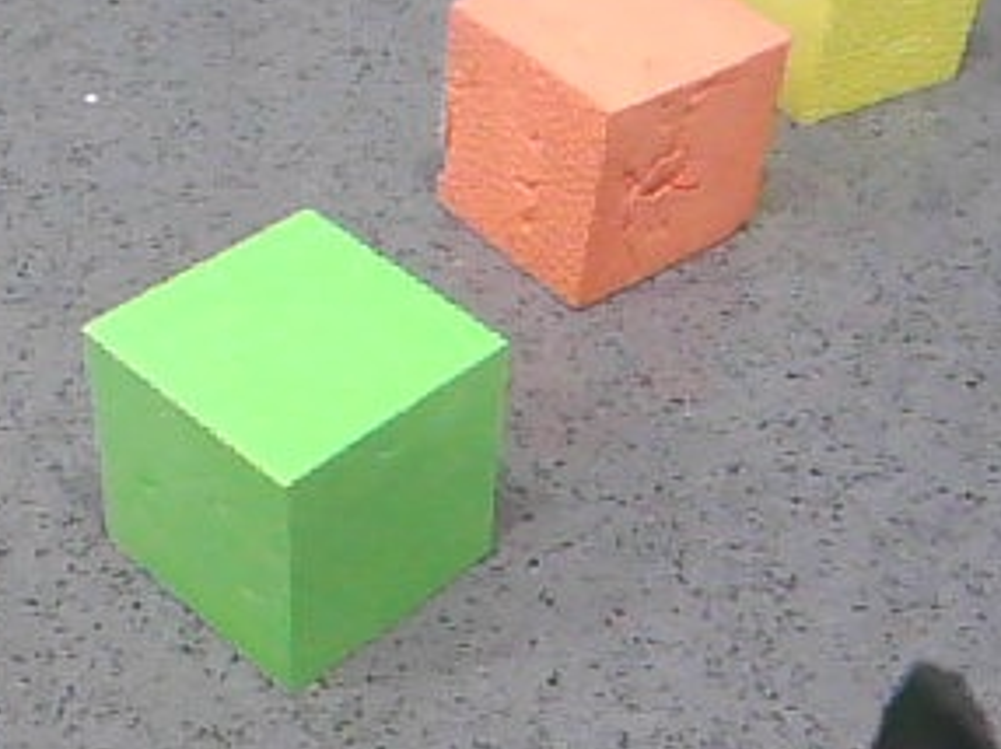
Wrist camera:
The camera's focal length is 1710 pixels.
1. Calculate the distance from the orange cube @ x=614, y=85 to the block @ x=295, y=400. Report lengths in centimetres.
13.3 cm
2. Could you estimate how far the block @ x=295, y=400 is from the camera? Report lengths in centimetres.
32.4 cm
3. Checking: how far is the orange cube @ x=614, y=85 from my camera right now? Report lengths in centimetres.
40.6 cm
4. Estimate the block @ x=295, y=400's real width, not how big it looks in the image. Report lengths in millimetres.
89 mm
